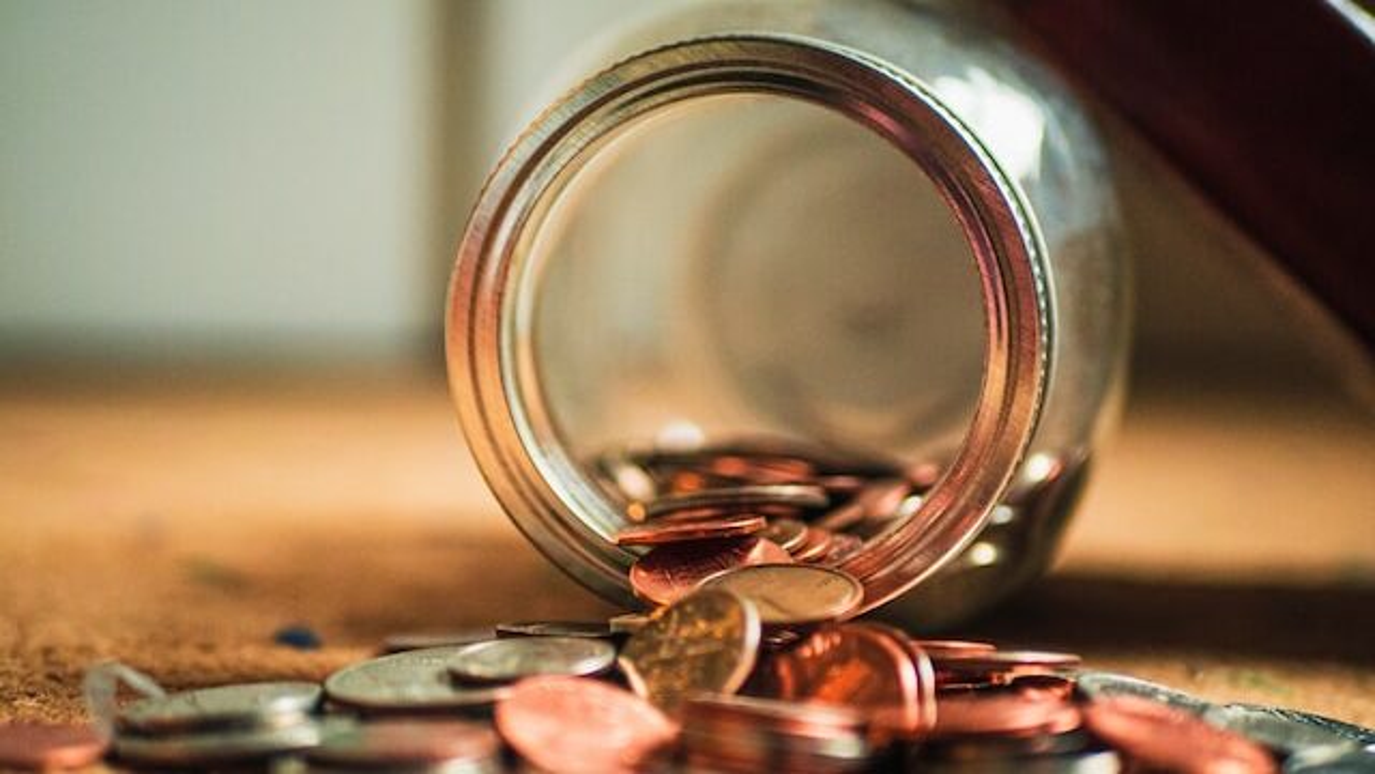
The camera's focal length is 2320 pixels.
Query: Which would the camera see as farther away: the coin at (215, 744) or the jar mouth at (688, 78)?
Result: The jar mouth is deeper.
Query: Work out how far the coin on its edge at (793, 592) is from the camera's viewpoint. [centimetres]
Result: Approximately 26.0 centimetres.
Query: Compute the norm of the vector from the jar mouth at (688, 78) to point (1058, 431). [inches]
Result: 2.7 inches or so.
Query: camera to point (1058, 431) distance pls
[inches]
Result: Roughly 11.9 inches.
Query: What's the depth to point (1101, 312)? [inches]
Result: It's about 12.2 inches away.
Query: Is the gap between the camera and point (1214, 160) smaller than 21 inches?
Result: Yes
